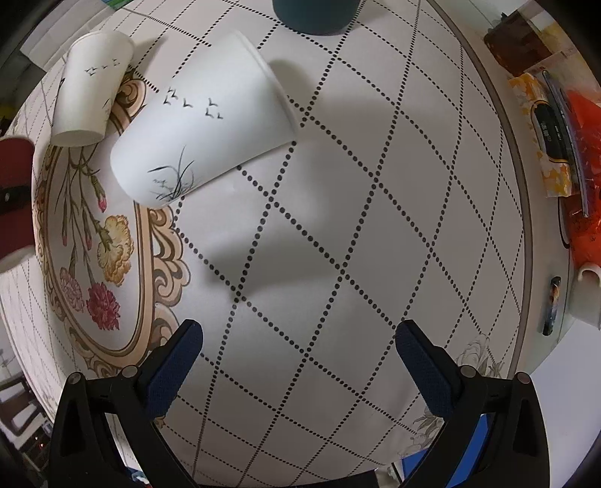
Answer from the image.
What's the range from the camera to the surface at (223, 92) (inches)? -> 5.0 in.
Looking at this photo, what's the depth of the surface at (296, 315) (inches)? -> 11.1 in.
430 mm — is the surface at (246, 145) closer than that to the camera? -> Yes.
